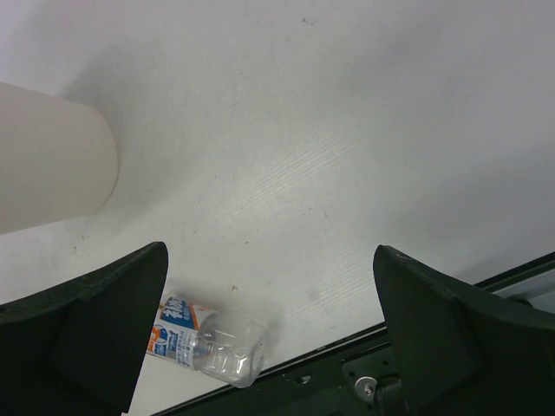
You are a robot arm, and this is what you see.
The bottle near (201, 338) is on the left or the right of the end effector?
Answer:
left
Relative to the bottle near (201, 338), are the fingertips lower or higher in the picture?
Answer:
higher
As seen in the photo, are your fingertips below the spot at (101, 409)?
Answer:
no
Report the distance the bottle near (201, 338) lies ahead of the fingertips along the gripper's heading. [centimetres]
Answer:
5.1
